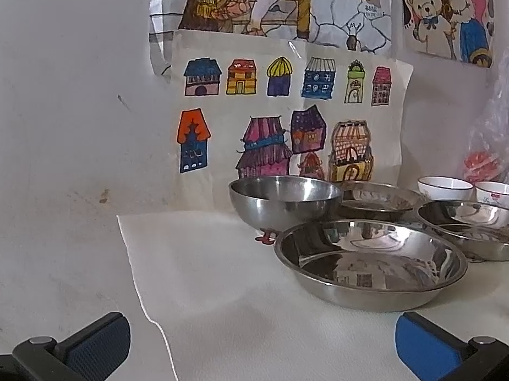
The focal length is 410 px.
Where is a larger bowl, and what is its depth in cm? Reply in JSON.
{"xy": [278, 204], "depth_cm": 40.1}
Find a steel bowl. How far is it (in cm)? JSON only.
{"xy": [375, 266], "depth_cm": 35.6}
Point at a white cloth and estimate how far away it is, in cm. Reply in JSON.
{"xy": [259, 353], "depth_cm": 24.6}
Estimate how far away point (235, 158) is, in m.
0.544
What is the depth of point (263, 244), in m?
0.427
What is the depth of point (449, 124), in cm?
68.1
